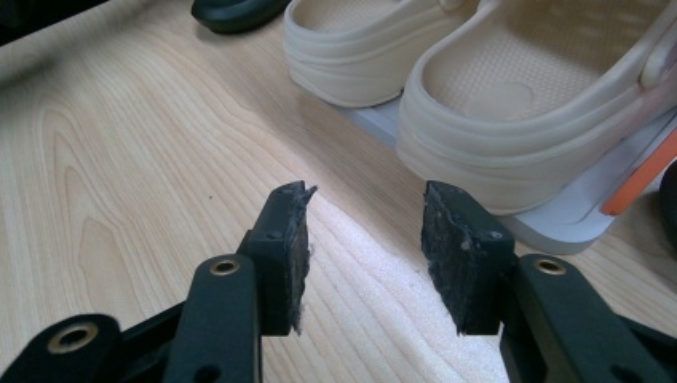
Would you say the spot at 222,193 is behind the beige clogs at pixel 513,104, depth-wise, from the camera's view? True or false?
true
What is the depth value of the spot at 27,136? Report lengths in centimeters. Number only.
28.0
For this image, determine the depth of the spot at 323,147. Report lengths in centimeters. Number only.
22.8
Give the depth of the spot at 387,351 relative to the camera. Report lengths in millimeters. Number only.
152
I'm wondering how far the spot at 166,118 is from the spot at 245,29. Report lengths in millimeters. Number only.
120
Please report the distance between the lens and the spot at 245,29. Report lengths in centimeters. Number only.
32.5
